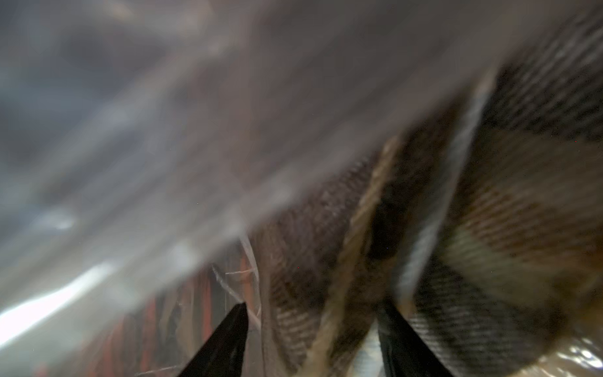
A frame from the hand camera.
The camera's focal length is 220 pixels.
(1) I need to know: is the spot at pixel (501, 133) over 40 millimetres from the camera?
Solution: yep
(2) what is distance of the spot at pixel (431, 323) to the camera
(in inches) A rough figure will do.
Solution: approx. 4 inches
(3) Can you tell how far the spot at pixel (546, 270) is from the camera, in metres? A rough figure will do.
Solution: approx. 0.06 metres
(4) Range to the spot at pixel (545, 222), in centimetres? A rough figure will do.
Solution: approx. 6 centimetres
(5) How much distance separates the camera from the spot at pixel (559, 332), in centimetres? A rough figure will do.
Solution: approx. 7 centimetres
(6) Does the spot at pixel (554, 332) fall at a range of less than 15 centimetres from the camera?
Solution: yep
